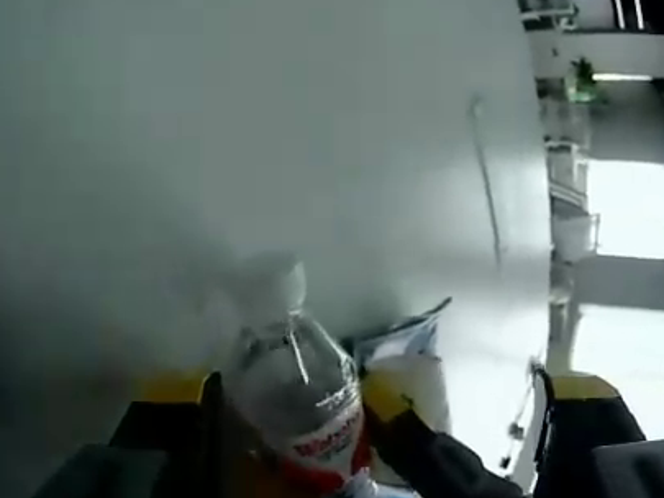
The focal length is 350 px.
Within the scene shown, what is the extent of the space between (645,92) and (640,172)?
6.415 feet

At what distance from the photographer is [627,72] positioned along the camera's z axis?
3.282m

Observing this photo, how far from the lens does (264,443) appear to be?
0.134m

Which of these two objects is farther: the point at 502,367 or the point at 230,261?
the point at 502,367

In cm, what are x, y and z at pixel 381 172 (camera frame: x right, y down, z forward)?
(3.5, -5.4, 24.1)

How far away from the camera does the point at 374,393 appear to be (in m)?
0.172

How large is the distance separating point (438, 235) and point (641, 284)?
3.234 meters

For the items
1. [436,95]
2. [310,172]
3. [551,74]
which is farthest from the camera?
[551,74]

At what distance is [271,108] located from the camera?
164 millimetres

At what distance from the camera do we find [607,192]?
3104 millimetres

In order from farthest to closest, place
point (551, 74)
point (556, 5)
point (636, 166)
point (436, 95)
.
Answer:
point (636, 166) > point (551, 74) > point (556, 5) > point (436, 95)

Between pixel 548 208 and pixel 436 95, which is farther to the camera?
pixel 548 208

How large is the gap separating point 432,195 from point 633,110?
18.742 ft

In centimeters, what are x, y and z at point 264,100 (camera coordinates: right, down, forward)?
(-3.5, -7.3, 16.0)

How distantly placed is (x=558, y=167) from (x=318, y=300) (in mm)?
3350

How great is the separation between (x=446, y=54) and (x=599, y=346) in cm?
282.7

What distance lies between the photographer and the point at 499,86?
1.546 feet

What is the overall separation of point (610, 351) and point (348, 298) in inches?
113.51

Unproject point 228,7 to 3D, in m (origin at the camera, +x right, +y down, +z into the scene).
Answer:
(-0.054, -0.115, 0.133)

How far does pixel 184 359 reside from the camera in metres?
0.141

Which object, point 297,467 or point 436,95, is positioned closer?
point 297,467

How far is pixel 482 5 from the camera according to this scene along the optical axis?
413 millimetres

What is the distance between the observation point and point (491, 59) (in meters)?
0.438
